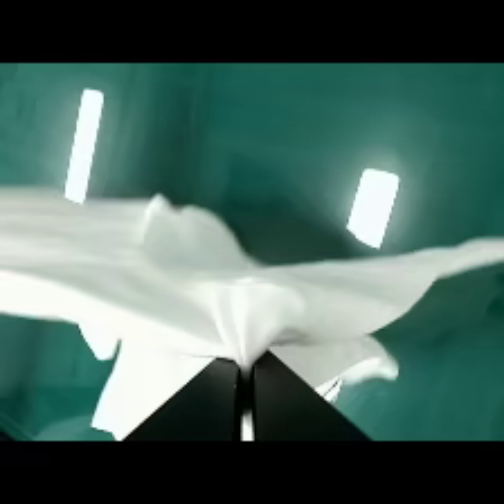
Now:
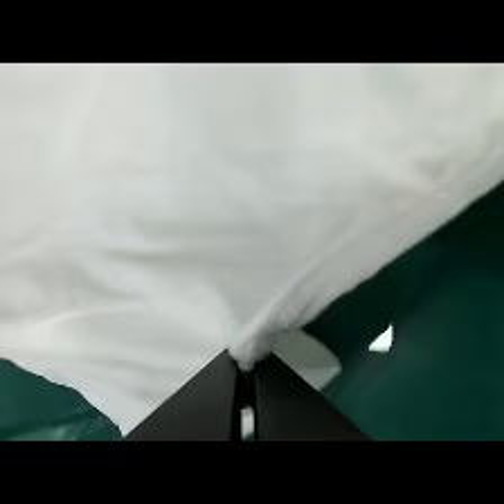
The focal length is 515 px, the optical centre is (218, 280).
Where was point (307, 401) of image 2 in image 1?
on the gripper
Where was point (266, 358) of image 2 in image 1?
on the gripper
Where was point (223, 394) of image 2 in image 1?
on the gripper
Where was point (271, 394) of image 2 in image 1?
on the gripper
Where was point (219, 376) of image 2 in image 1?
on the gripper
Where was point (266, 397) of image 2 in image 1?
on the gripper
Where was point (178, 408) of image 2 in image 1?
on the gripper
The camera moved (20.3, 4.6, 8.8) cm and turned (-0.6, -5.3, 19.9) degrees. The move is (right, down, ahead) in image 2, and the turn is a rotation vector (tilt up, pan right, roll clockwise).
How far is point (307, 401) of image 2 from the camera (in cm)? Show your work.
In image 1: it moves with the camera, so can't triangulate
Depth ≈ 12.0 cm
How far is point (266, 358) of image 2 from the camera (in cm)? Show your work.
In image 1: it moves with the camera, so can't triangulate
Depth ≈ 14.8 cm
